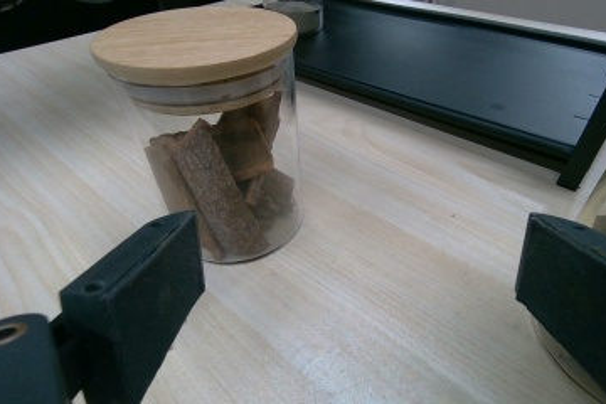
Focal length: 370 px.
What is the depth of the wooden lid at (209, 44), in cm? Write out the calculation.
True span ≈ 6.1 cm
Edges: (93, 56), (294, 36)
Span in the image = √((294 - 93)² + (56 - 36)²) = 202 px
Distance = focal length · true span / span in the image = 370 · 6.1 / 202 = 11.2 cm
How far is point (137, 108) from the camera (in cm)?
11.5
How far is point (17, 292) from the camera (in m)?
0.150
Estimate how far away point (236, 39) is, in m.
0.117
